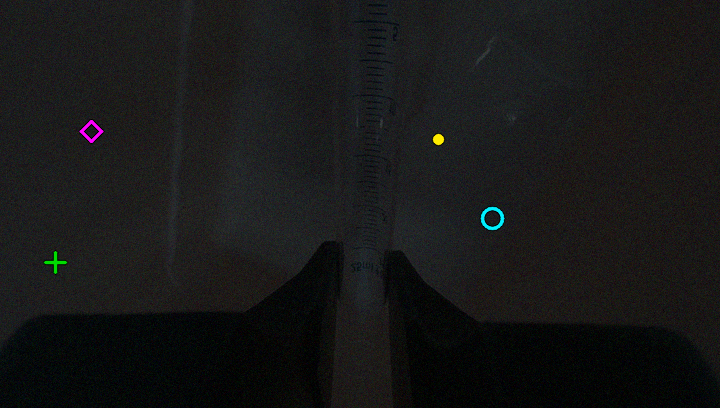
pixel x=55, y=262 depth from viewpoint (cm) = 16.9
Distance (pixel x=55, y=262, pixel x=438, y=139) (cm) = 19.2
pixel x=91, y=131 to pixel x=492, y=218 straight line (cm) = 20.9
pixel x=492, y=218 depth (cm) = 20.5
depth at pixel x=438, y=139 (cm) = 18.7
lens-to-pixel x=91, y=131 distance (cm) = 17.3
